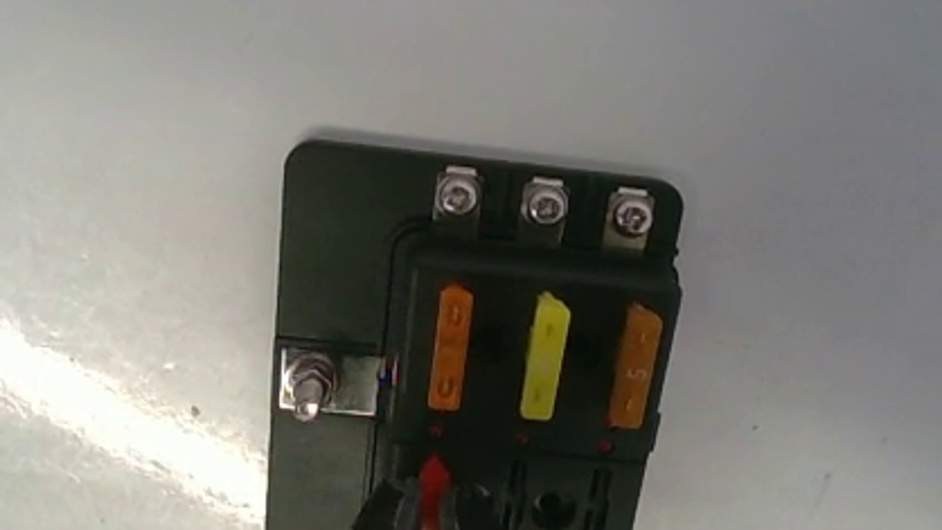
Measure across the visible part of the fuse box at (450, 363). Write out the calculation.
Real span ≈ 7.0 cm
Edge pixels: (274, 352), (663, 378)
Apparent span = √((663 − 274)² + (378 − 352)²) = 390 px
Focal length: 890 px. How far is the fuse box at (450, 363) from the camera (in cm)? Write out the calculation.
Distance from the camera = focal length × real span / apparent span = 890 × 7.0 / 390 = 16.0 cm
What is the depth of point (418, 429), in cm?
15.3
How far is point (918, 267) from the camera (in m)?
0.165
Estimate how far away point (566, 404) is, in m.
0.153
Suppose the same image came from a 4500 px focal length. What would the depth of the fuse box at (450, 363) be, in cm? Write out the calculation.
Distance from the camera = focal length × real span / apparent span = 4500 × 7.0 / 390 = 80.8 cm
